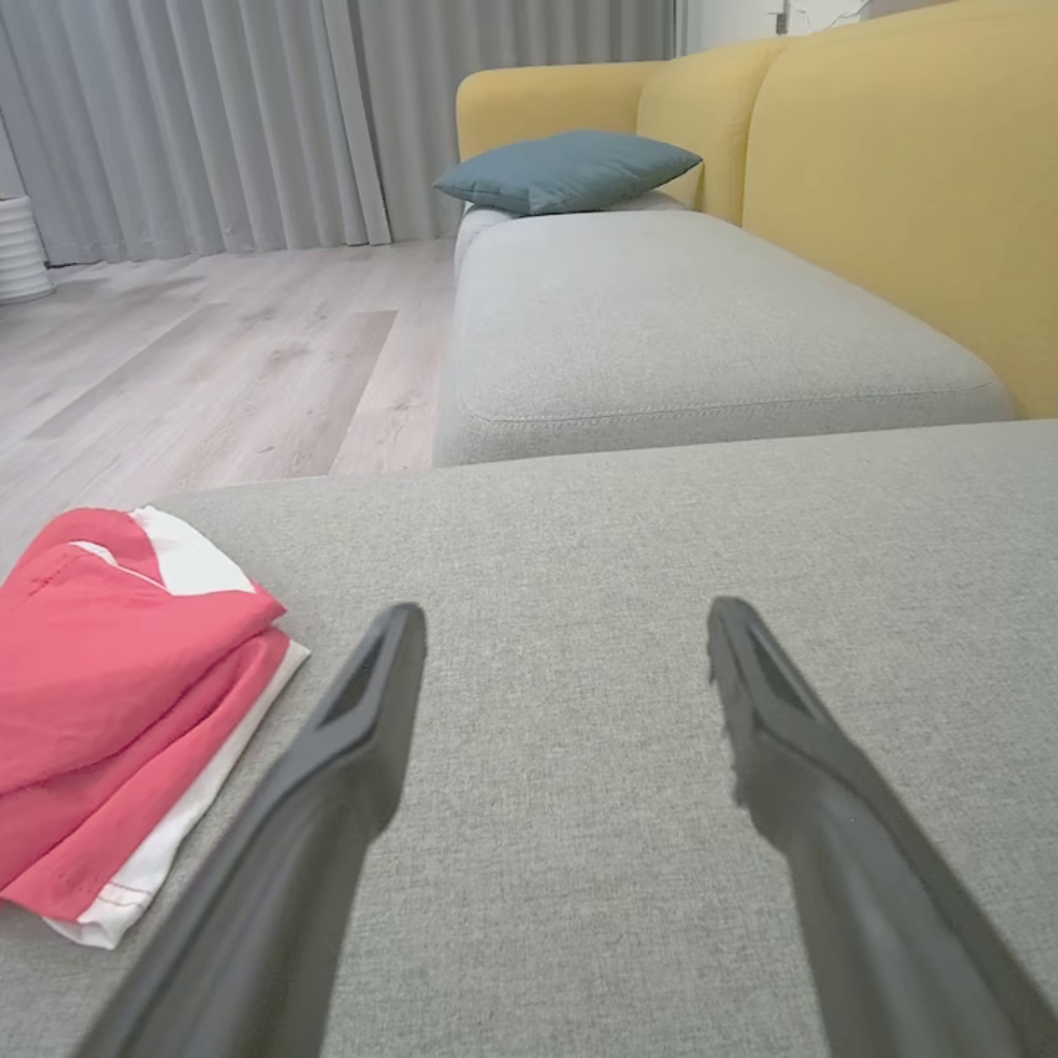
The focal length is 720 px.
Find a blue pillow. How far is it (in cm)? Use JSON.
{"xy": [563, 169], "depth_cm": 158.0}
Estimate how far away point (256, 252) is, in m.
3.451
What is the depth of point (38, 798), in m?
0.227
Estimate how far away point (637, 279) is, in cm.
90.7
